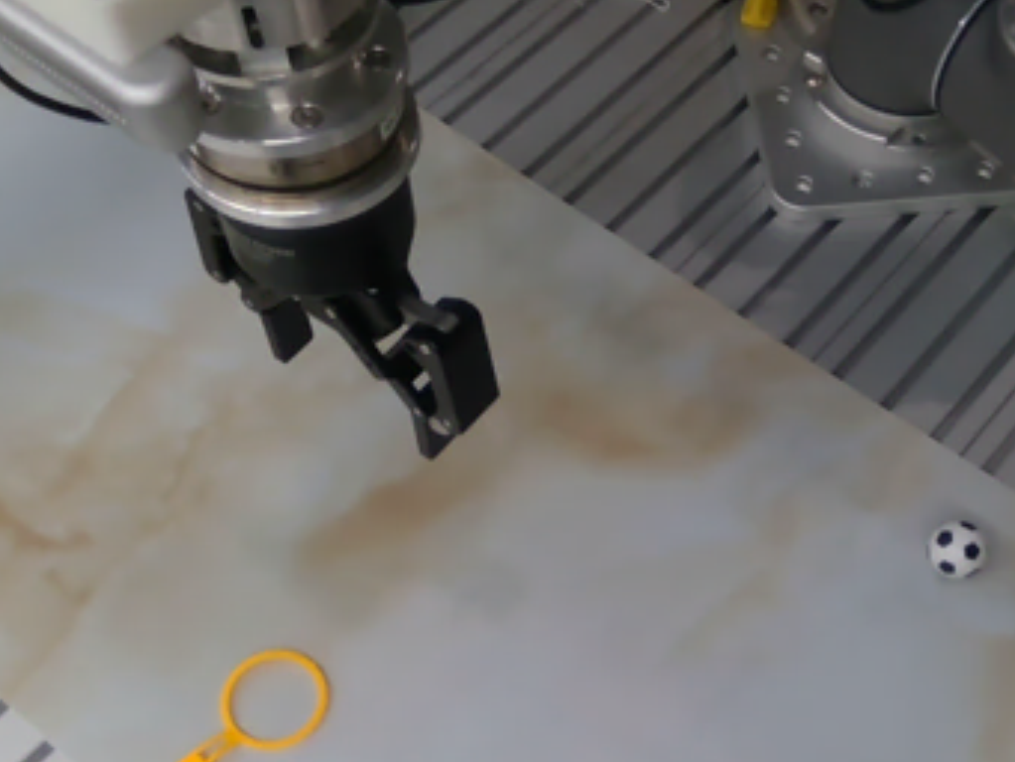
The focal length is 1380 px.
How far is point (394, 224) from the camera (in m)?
0.525
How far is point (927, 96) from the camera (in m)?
0.942
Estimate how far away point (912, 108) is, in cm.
98.4
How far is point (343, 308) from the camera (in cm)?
55.9
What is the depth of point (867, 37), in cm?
95.1
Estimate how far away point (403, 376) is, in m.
0.578
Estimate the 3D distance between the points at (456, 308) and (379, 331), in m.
0.042
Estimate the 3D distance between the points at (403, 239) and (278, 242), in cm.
5.2
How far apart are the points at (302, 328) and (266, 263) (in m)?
0.136
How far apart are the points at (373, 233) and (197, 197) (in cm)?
10.6
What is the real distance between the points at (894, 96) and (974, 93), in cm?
8.7
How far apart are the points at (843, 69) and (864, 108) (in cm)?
3.1
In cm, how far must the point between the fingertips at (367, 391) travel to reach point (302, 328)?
4.5
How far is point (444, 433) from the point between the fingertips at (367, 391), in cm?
6.1
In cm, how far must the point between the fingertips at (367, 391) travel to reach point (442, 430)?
6.2
